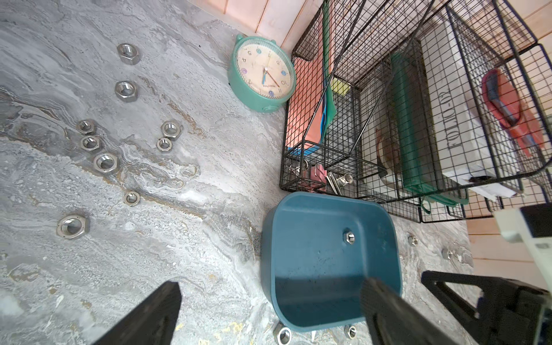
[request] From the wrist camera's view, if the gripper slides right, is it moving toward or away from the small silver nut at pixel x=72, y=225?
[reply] away from
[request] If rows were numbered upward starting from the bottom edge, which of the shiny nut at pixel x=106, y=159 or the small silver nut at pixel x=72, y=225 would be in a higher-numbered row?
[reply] the shiny nut
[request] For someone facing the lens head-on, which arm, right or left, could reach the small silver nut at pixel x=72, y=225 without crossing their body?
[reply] right
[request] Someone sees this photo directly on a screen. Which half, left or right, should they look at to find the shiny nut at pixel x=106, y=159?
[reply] left
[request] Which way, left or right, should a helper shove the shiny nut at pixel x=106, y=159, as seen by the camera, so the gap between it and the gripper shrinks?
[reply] right
